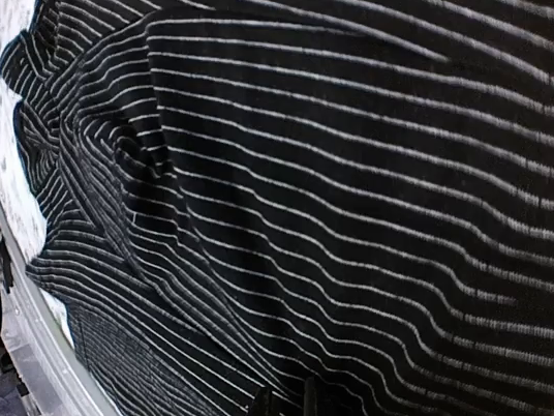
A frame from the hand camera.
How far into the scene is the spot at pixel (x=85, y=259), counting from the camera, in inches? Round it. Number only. 6
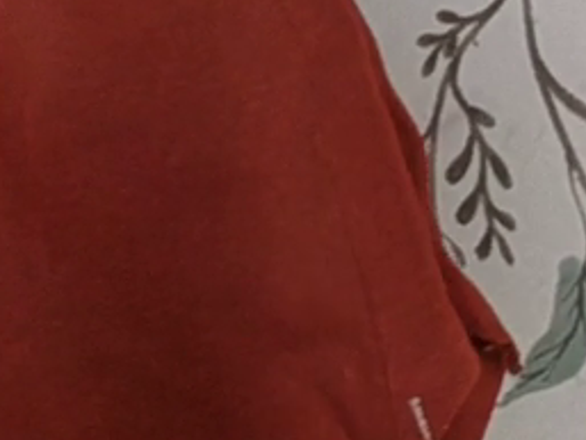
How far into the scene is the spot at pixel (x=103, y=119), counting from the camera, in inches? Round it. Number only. 6
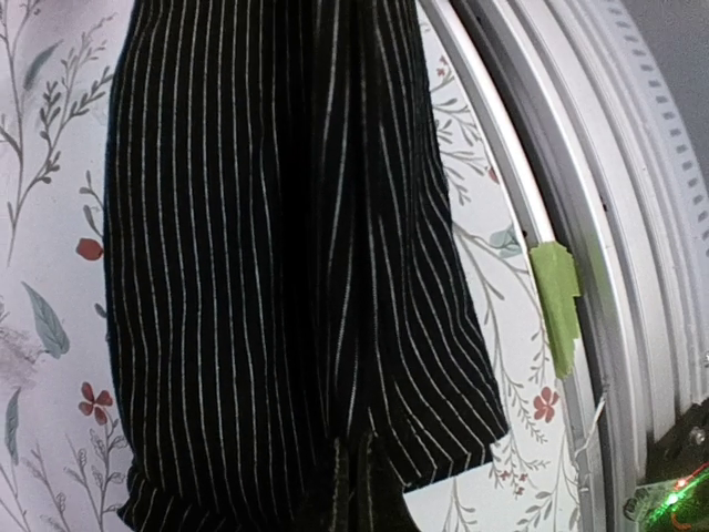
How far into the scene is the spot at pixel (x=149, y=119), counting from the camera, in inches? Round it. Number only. 4
